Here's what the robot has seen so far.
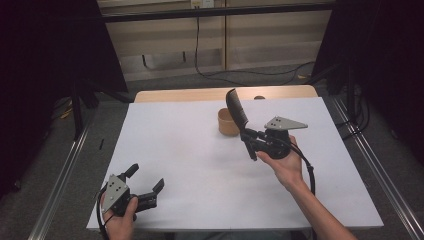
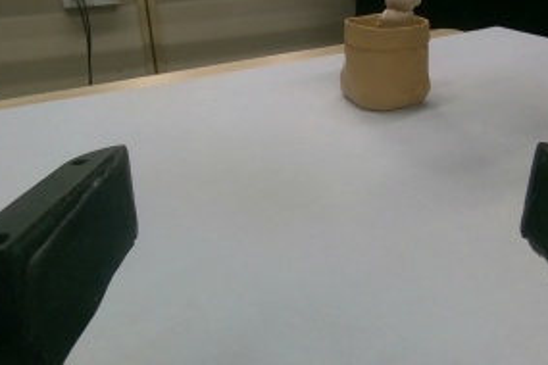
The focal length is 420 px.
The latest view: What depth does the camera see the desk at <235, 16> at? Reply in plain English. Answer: Around 158.4 cm.
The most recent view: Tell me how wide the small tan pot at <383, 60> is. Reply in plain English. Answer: 7.3 cm, roughly.
